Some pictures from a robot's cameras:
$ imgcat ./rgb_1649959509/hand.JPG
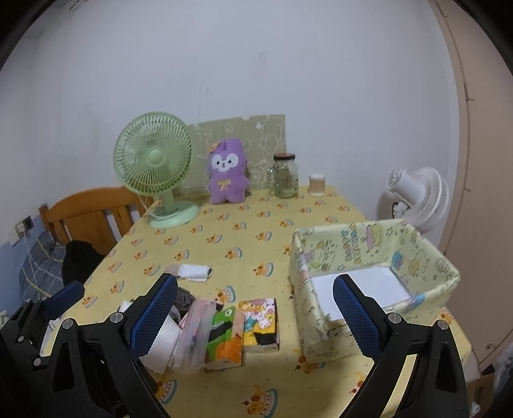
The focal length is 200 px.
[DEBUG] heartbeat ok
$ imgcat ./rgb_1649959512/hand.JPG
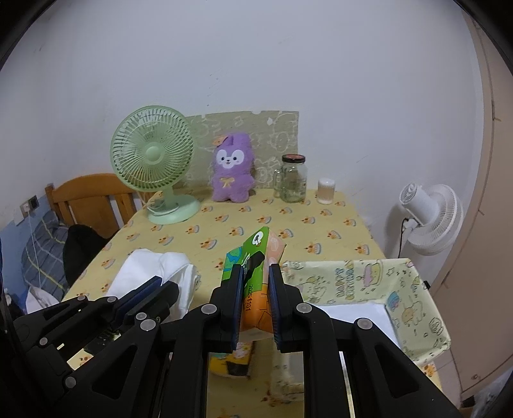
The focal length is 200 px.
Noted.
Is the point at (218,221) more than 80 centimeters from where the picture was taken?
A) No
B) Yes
A)
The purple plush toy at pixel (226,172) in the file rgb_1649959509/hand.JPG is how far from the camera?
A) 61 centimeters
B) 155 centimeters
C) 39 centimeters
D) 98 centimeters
A)
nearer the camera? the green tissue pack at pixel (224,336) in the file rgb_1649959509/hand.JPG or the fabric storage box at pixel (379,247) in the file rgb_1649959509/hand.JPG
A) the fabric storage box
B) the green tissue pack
B)
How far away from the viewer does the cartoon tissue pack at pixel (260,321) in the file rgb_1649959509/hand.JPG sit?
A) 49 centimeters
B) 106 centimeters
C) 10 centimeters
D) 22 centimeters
D)
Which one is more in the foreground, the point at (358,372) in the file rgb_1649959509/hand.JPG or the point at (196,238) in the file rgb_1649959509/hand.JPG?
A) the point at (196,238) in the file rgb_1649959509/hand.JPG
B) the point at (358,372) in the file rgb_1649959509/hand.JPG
B)
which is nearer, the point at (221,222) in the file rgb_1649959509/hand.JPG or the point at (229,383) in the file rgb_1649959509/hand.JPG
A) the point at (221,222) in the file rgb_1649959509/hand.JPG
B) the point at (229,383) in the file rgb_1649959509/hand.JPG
B)
